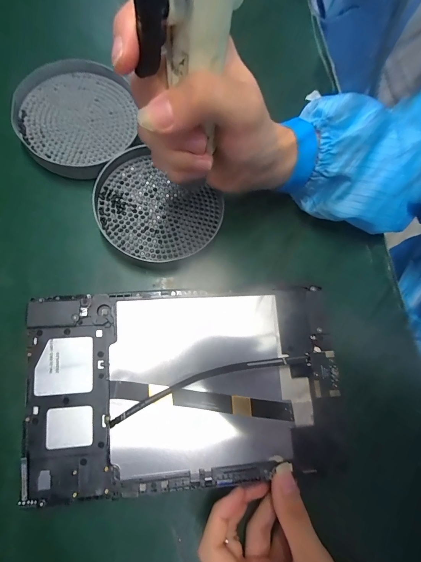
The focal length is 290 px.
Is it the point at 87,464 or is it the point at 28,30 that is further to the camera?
the point at 28,30

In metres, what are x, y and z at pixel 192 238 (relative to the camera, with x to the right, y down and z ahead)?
(-0.017, -0.034, 0.278)

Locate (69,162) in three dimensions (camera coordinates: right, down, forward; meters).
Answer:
(-0.132, -0.104, 0.291)

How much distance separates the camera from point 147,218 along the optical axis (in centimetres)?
28.0

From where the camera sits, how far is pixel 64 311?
0.223m

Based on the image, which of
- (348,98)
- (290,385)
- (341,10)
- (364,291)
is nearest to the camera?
(290,385)

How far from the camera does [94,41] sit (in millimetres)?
533

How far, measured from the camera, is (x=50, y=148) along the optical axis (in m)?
0.293

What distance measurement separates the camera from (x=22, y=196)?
0.290 metres

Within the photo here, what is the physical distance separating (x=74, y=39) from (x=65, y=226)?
430 millimetres

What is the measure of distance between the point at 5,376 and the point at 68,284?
0.092 m

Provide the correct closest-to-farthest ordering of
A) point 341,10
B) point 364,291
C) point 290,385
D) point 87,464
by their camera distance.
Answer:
point 87,464, point 290,385, point 364,291, point 341,10

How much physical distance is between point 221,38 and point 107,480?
27.5 centimetres

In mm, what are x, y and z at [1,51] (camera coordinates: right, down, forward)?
(-345, -365, 542)

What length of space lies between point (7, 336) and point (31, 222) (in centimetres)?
10.9

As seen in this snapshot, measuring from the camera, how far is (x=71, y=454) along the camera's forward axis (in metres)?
0.191

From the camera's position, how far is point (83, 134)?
303 millimetres

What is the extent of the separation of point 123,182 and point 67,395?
196 millimetres

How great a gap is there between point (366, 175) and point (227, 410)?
23.0cm

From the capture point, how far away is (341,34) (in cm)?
60.7

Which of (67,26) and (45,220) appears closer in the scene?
(45,220)

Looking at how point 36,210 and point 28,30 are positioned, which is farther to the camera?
point 28,30

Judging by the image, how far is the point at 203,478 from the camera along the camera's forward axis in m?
0.194
